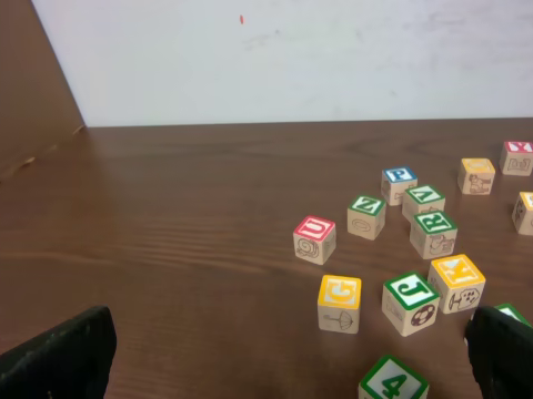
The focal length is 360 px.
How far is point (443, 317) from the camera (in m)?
0.27
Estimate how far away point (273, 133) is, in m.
0.58
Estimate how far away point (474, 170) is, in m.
0.39
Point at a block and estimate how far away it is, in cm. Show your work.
Pixel: (410, 295)
Edge pixels: (398, 277), (422, 328)
Span in pixels = √((422 - 398)² + (328 - 277)²) = 56 px
Physical span ≈ 4.0 cm
Depth = focal length × physical span / span in pixels = 360 × 4.0 / 56 = 25.7 cm
